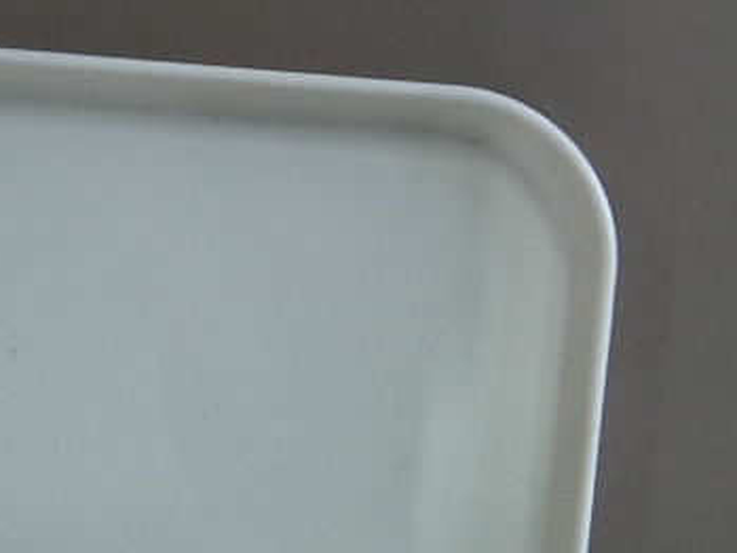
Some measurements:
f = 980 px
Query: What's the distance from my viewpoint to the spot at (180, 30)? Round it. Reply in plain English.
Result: Roughly 0.20 m from the viewpoint.
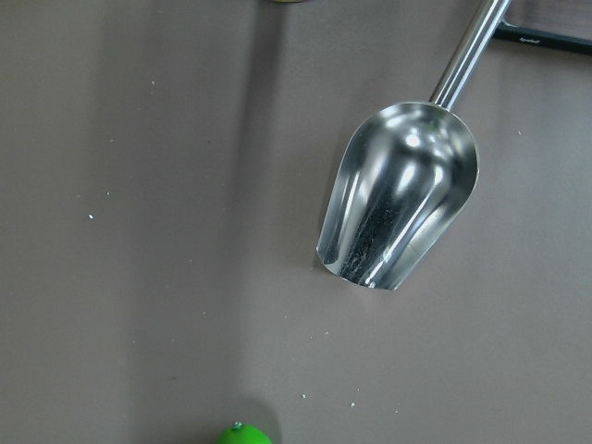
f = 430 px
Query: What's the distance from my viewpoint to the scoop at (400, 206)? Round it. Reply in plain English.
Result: Roughly 0.32 m from the viewpoint.
